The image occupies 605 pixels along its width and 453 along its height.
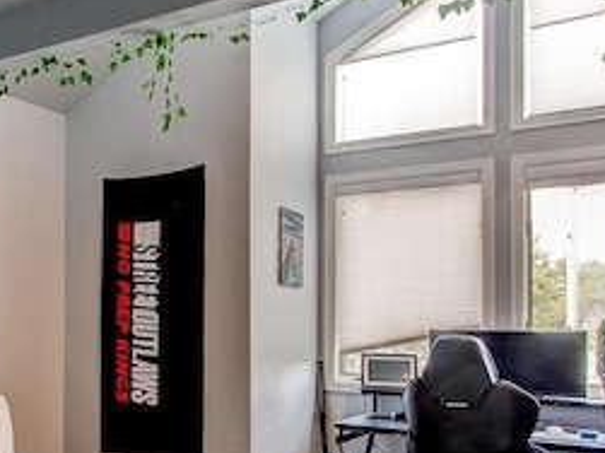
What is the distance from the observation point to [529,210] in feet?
13.8

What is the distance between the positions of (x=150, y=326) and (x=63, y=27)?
1.75 m

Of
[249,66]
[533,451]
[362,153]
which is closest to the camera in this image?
[533,451]

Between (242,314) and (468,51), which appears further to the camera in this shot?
(468,51)

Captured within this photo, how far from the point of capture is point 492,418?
3098mm

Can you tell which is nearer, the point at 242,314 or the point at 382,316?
the point at 242,314

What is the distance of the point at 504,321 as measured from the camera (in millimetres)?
4140

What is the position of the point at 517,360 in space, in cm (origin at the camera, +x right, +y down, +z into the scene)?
(101, 67, 385)

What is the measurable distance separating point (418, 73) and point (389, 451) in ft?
7.10

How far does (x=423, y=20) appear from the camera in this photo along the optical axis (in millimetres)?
4588

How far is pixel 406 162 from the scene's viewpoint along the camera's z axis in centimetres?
444

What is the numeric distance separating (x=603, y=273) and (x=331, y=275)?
137 centimetres

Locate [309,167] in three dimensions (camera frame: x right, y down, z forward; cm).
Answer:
(1, -34, 451)

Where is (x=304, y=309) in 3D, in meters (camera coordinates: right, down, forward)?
(-0.01, 0.49, 4.29)

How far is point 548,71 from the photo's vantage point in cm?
427

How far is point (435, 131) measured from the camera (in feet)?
14.4

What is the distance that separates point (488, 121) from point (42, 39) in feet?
8.23

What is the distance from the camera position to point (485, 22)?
4426 mm

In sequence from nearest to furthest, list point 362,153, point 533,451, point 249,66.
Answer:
point 533,451
point 249,66
point 362,153

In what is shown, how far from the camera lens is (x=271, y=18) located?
3.75 meters

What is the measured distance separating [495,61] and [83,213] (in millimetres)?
2377

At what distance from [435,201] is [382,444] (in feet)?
4.62

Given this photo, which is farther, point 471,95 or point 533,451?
point 471,95
